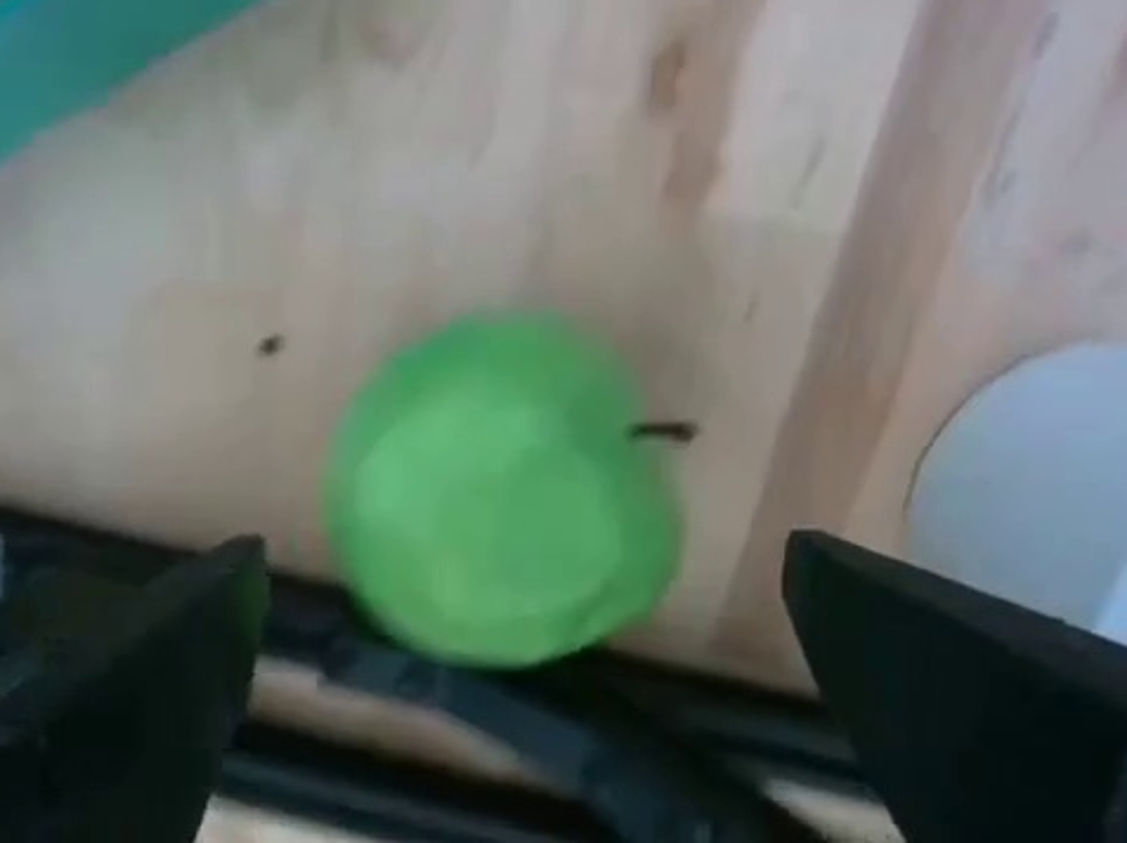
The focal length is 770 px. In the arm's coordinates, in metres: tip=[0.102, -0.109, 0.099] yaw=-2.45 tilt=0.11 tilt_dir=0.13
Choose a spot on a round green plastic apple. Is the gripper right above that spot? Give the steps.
Round green plastic apple: at (504, 487)
Going straight down, the gripper lands at: (527, 465)
Gap right in the picture ≈ -0.005 m
Gap up in the picture ≈ -0.004 m
Picture right, in the arm's axes = (cos(yaw), sin(yaw)) = (cos(-2.45), sin(-2.45)) = (-0.770, -0.638)
Picture up, in the arm's axes = (-sin(yaw), cos(yaw)) = (0.638, -0.770)
Move = gap right × picture right + gap up × picture up = -0.005 × (-0.770, -0.638) + (-0.004) × (0.638, -0.770) = (0.001, 0.006) m
Goal = tip + move = (0.102, -0.109) + (0.001, 0.006) = (0.103, -0.103) m
Distance to move = √(0.001² + 0.006²) = 0.006 m
Lined up (within 0.02 m)? 0.006 < 0.02, so yes
